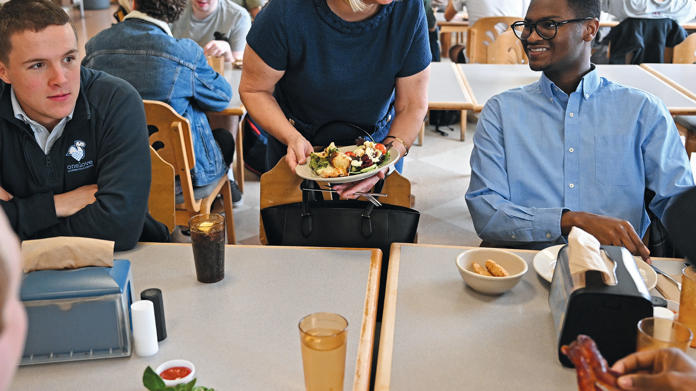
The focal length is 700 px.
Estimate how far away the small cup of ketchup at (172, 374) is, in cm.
110.8
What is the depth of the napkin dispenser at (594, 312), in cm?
110.1
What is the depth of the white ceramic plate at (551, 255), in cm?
144.4
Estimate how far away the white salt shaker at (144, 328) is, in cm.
118.5
